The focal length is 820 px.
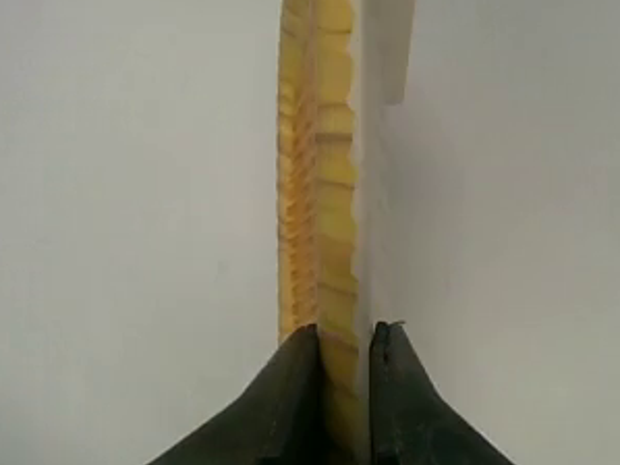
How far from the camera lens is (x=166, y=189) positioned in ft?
1.20

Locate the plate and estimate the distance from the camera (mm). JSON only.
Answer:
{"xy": [324, 46], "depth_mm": 142}

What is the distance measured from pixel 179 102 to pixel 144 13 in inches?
1.87

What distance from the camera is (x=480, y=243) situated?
300mm

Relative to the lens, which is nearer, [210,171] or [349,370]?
[349,370]

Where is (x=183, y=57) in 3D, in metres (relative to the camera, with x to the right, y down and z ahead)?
(-0.055, -0.077, 0.368)

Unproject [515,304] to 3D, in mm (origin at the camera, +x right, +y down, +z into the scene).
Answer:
(74, 26, 292)

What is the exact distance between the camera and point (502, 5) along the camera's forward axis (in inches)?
11.87

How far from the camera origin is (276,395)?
109mm

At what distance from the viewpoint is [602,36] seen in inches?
11.18

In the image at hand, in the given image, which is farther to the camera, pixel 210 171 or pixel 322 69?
pixel 210 171

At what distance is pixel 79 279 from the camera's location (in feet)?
1.27

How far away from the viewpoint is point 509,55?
0.982ft

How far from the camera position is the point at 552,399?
28.4 centimetres

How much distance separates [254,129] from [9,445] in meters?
0.19

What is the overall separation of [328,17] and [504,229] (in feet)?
0.56

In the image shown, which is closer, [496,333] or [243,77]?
[496,333]

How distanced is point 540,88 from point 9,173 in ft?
0.85
